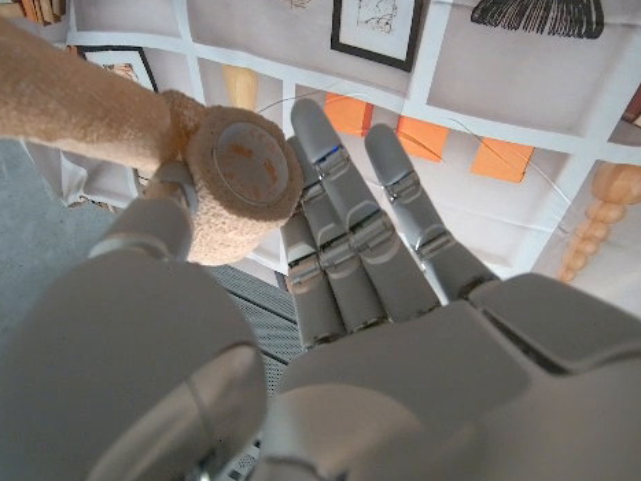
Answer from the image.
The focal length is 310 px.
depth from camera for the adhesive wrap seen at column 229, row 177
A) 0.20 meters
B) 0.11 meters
B
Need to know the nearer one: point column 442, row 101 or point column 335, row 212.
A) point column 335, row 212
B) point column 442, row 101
A
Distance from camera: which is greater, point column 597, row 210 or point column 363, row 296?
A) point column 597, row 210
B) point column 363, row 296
A
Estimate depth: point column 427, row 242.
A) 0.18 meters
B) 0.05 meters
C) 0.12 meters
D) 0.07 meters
C
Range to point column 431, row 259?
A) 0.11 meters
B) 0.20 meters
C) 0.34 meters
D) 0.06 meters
A
